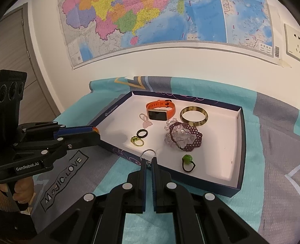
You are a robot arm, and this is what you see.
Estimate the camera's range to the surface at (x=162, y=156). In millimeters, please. That's 197 millimeters.
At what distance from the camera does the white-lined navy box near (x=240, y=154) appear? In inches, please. Depth: 6.0 inches.
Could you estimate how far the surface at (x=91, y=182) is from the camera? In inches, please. Estimated at 6.9 inches.
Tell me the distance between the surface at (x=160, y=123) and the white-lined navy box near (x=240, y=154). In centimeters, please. Roughly 17.0 centimeters in a straight line.
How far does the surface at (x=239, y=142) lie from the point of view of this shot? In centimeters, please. Roughly 17.8 centimeters.
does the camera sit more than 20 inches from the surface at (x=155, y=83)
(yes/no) No
